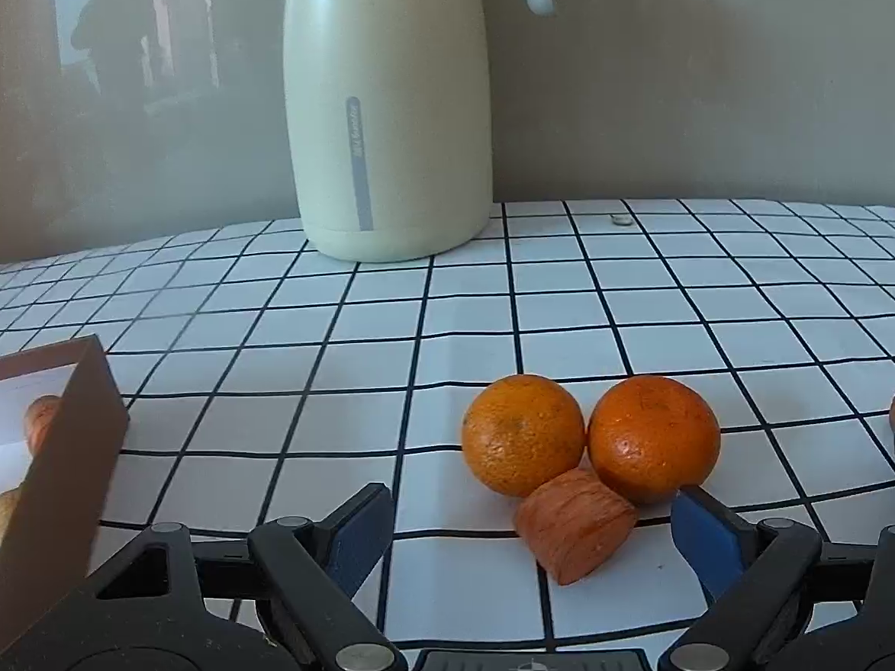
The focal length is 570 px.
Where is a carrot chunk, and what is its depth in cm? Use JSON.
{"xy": [576, 524], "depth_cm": 14.9}
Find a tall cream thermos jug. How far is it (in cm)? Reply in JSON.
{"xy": [389, 59], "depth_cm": 27.8}
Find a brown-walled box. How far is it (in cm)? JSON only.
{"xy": [69, 441], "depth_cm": 15.3}
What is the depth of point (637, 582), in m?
0.158
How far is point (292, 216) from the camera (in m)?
0.455
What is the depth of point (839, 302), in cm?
30.4
